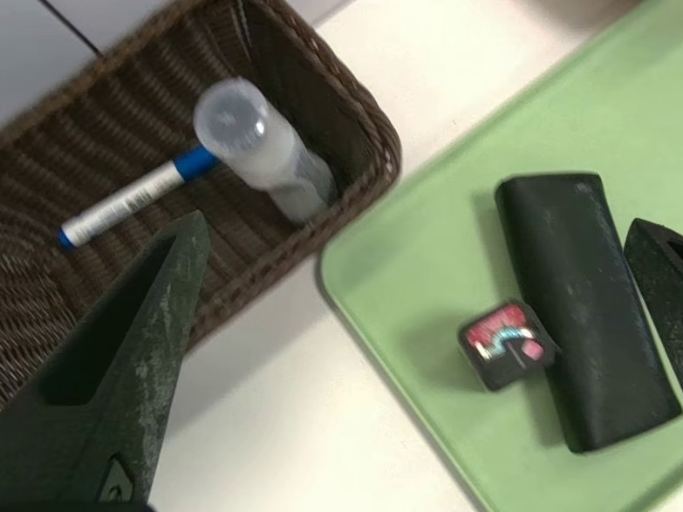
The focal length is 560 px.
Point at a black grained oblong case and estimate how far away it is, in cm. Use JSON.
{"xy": [606, 377], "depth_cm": 33.5}
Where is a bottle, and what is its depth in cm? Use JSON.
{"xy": [246, 133], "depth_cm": 27.3}
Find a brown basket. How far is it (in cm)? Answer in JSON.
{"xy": [2, 290], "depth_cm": 39.5}
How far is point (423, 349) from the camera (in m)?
0.397
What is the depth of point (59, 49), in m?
0.352
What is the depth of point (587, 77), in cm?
43.1
